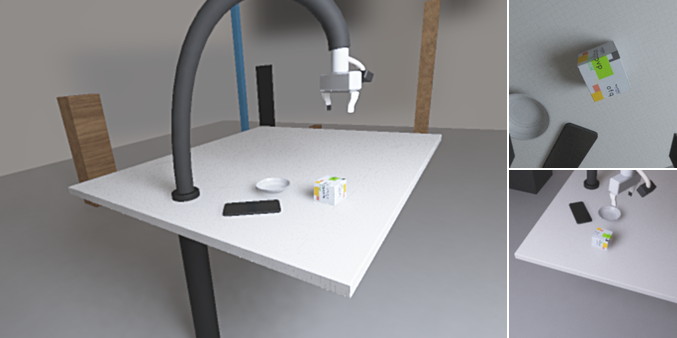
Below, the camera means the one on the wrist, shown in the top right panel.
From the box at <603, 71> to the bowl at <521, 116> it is 20.8cm.
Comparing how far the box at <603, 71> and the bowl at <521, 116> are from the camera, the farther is the bowl.
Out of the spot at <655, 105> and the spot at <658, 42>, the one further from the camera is the spot at <655, 105>.
